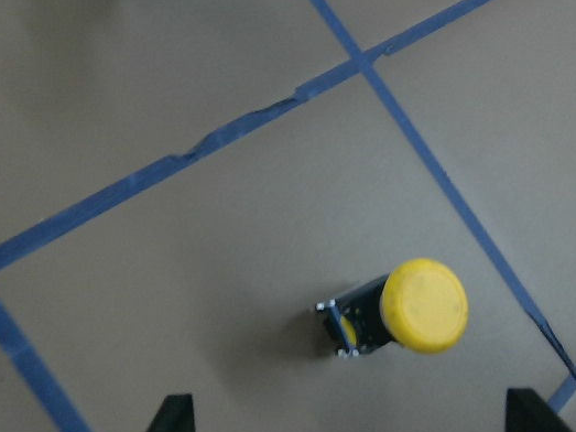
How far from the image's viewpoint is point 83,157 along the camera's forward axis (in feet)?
0.810

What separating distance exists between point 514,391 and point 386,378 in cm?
13.8

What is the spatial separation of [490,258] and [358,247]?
0.090m

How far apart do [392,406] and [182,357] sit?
0.373ft

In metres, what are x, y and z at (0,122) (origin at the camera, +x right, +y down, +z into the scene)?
(-0.131, -0.042, 0.239)

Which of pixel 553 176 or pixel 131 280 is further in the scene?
pixel 553 176

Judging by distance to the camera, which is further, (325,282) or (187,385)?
(325,282)

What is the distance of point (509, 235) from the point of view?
320 mm

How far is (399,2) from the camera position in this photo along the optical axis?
33.4cm

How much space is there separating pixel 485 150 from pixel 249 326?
19.2 cm

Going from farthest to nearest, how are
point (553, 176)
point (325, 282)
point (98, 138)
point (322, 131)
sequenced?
point (553, 176) > point (322, 131) > point (325, 282) > point (98, 138)

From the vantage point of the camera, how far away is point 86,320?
0.231 meters

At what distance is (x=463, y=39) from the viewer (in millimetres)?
346

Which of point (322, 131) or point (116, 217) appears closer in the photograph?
point (116, 217)

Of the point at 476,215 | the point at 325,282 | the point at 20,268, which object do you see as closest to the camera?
the point at 20,268

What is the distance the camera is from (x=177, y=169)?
10.25 inches

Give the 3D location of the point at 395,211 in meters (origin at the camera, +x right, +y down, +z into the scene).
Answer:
(0.063, -0.003, 0.296)

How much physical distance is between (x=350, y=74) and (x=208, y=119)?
0.094 metres

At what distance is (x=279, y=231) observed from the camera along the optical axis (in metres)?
0.270

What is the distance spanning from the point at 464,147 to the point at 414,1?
10.4 cm

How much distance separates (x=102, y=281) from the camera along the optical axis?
237 mm

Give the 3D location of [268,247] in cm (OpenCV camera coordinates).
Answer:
(-1.0, 1.6, 26.6)

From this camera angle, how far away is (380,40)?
1.057 feet
